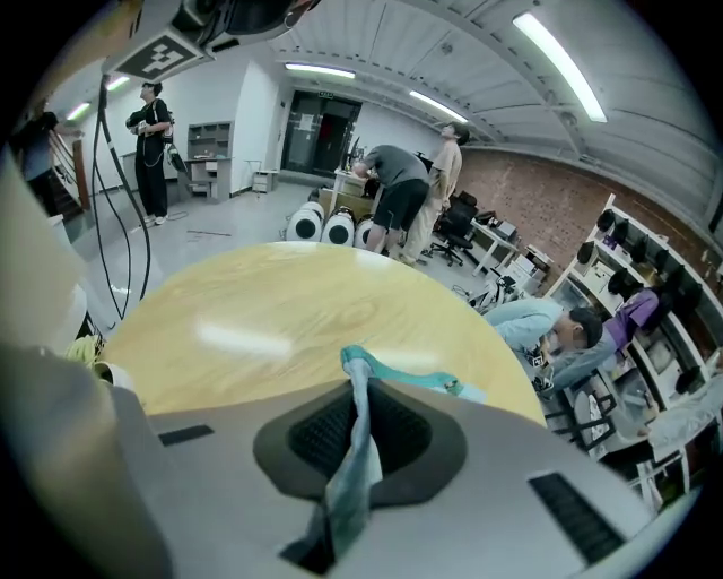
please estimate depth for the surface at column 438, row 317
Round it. roughly 28 centimeters
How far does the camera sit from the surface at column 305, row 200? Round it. roughly 292 centimeters
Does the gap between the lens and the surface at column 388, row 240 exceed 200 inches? nope
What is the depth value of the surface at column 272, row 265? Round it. roughly 26 centimeters
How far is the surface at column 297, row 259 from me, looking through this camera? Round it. roughly 29 centimeters
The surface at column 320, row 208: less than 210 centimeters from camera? yep
